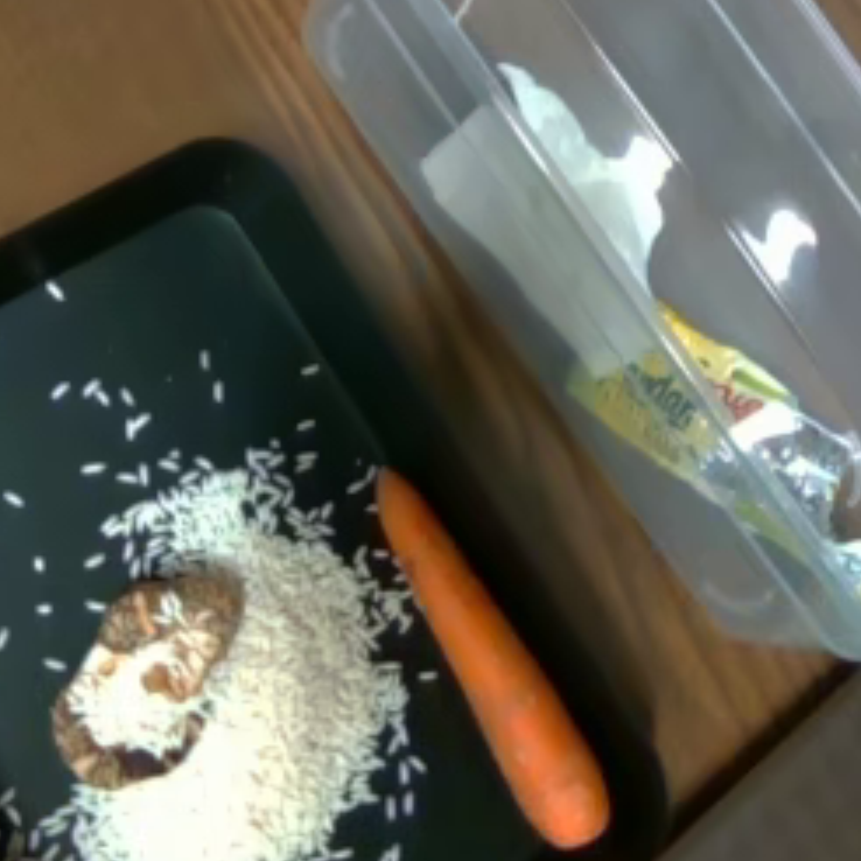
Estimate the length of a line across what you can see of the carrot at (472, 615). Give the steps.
Physical size ≈ 12.8 cm
Edge pixels: (408, 485), (586, 842)
Size in the image = √((586 − 408)² + (842 − 485)²) = 399 px
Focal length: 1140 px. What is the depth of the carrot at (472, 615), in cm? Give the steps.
Depth = focal length × physical size / size in the image = 1140 × 12.8 / 399 = 36.6 cm
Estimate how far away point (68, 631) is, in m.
0.350
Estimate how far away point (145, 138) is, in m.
0.400
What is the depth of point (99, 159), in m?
0.392
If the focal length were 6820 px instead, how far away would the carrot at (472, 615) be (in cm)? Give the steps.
Depth = focal length × physical size / size in the image = 6820 × 12.8 / 399 = 218.8 cm
